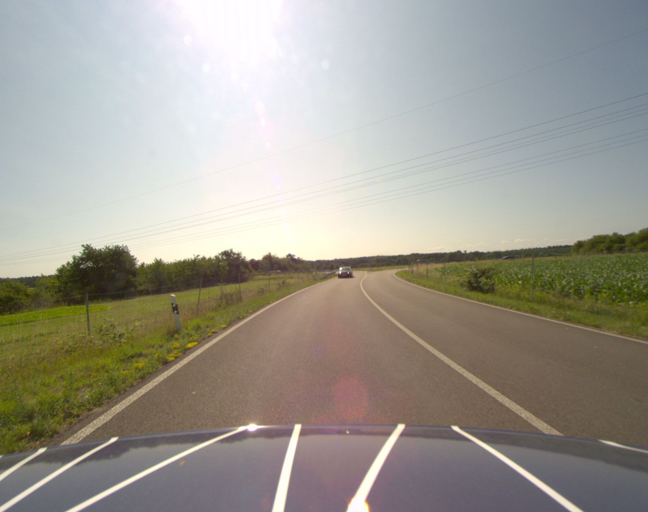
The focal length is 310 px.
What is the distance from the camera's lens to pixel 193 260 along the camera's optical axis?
55.0m

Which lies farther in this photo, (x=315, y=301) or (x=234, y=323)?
(x=315, y=301)

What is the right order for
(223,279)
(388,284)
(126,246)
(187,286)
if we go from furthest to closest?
(223,279)
(187,286)
(126,246)
(388,284)

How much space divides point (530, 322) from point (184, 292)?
1668 inches

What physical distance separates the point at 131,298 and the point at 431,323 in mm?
40371

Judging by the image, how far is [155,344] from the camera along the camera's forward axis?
636 centimetres

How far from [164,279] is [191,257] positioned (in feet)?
35.2

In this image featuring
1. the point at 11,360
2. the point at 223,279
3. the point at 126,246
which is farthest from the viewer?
the point at 223,279

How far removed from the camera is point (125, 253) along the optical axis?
38.5 metres

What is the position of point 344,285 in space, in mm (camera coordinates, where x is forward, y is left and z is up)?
(25064, -1525, -2441)

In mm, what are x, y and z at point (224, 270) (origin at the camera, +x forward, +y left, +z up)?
(59861, 20286, -2946)

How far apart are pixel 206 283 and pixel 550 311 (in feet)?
177

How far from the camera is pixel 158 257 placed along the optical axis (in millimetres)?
46961

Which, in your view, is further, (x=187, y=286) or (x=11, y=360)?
(x=187, y=286)

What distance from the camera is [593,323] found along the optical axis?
884cm

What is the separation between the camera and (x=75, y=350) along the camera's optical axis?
601 centimetres

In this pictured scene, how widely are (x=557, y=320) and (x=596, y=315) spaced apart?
4.62 feet

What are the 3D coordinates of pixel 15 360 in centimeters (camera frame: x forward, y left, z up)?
(973, 1099, -366)

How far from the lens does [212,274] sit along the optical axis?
55749 millimetres

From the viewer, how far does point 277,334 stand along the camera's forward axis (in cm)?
755

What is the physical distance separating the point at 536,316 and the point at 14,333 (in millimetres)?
23909

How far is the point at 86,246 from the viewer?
121ft

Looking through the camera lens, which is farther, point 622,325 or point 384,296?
point 384,296
